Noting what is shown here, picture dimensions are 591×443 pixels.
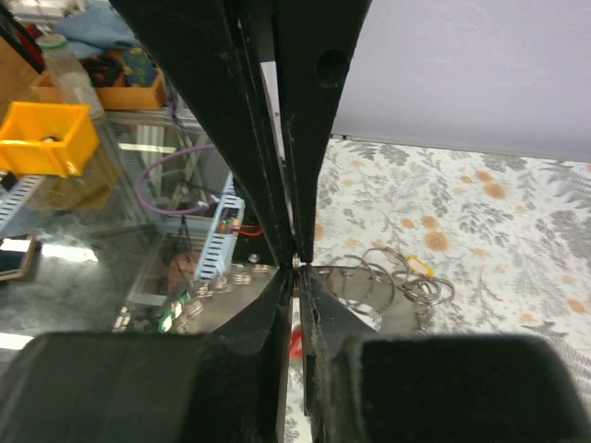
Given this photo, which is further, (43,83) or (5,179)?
(43,83)

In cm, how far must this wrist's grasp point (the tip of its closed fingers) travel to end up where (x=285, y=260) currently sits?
1.5

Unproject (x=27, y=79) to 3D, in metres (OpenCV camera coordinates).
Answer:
(-1.481, -0.796, 1.950)

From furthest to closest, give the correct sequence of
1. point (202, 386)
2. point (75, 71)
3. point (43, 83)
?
point (43, 83)
point (75, 71)
point (202, 386)

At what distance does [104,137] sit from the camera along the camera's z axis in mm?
734

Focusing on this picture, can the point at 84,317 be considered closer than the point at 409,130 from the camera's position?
Yes

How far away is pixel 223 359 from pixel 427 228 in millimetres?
607

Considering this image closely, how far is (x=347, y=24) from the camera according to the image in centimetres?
7.6

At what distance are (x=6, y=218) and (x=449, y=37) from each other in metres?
0.820

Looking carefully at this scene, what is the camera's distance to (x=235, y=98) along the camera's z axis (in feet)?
0.285

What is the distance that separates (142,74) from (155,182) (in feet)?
1.001

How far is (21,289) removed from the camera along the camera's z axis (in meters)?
0.510

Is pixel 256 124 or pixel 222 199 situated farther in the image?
pixel 222 199

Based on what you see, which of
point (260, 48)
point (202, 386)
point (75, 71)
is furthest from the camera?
point (75, 71)

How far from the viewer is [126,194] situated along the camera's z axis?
2.084ft

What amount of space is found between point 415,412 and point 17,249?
0.668m

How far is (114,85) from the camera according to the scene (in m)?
0.770

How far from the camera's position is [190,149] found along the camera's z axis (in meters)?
0.719

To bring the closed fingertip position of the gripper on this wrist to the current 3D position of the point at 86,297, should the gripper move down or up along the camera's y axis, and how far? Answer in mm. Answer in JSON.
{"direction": "down", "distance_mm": 83}

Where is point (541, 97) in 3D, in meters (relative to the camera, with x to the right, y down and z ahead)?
(0.476, -0.252, 0.700)

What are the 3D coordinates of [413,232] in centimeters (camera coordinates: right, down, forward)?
(18.8, 1.1, 59.4)

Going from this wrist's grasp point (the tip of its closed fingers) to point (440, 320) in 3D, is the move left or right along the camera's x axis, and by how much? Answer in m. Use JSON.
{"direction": "right", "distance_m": 0.196}

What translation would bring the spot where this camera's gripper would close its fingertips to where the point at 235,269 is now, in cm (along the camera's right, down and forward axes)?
(-9.4, 4.6, 39.1)

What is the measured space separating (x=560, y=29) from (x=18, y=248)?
94.7 centimetres

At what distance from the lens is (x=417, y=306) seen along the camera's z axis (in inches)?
19.96

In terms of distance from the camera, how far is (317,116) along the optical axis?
0.306 feet

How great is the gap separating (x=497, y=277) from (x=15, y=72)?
95.27 inches
